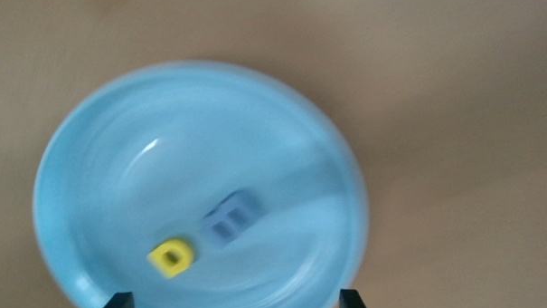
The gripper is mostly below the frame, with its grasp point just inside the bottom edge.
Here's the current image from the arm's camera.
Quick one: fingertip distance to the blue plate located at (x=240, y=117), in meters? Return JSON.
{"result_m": 0.099}

